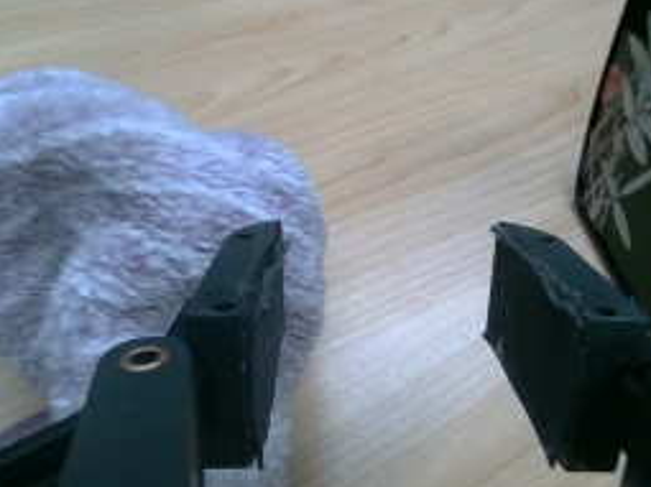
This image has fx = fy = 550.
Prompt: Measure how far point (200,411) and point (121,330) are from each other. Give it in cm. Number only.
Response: 4.6

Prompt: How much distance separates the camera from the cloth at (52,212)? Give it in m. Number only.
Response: 0.123

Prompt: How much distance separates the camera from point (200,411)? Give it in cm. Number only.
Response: 7.0

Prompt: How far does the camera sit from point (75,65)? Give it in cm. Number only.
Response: 31.0

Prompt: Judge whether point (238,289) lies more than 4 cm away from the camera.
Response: Yep.

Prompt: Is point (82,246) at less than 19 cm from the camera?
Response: Yep.

